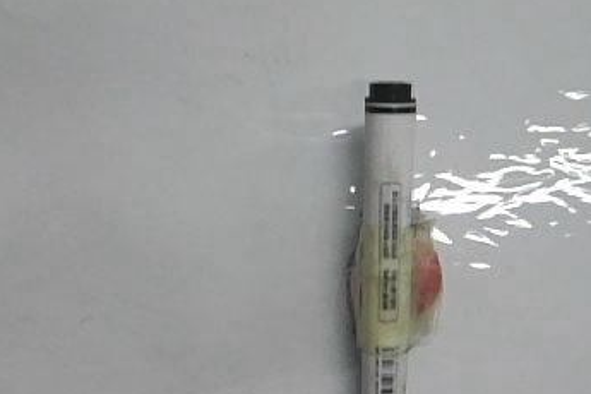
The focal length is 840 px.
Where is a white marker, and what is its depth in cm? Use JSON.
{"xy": [388, 317], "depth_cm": 26.1}
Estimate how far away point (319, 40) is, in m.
0.266
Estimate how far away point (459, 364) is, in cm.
29.2
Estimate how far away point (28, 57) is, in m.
0.261
